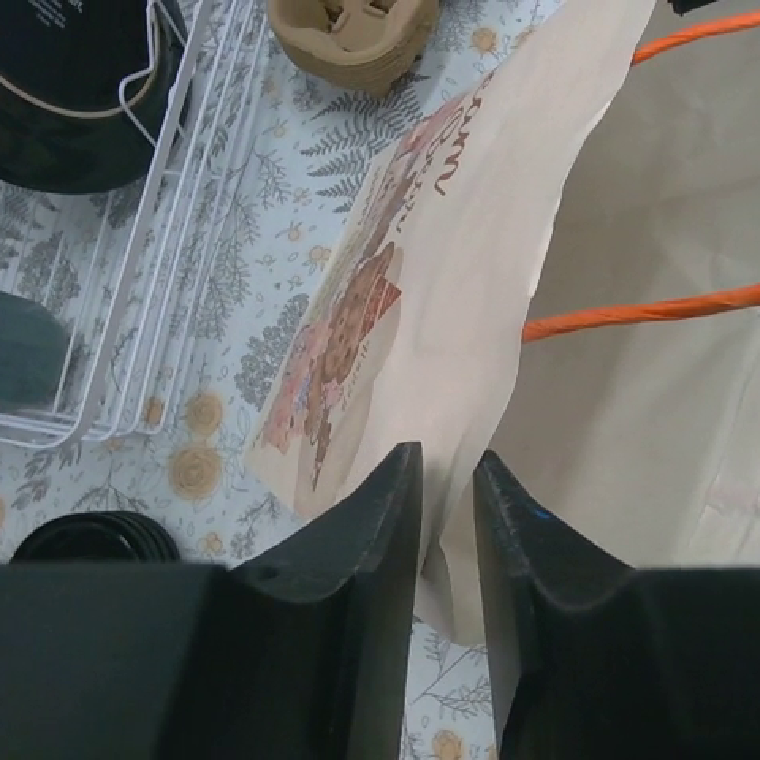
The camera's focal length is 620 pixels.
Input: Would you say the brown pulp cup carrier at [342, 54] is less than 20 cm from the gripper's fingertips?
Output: no
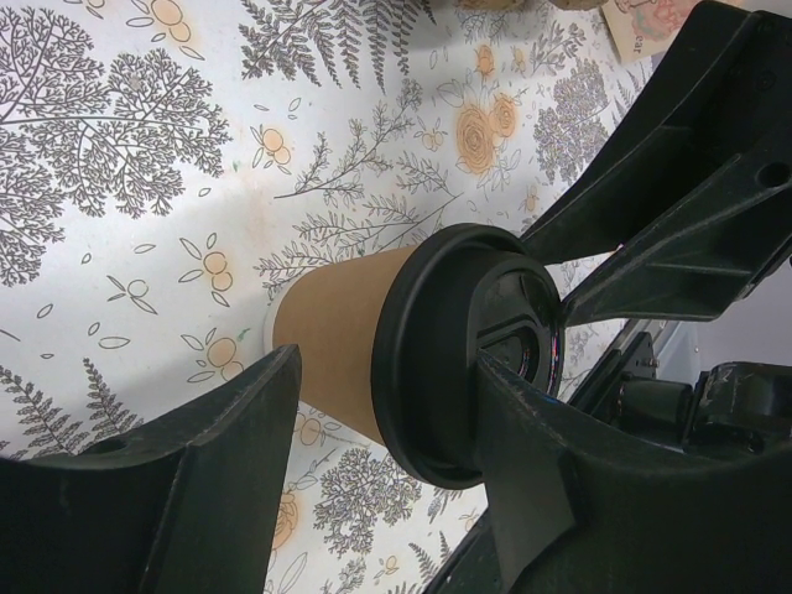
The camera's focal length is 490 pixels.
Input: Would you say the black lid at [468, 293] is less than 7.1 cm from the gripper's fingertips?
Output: yes
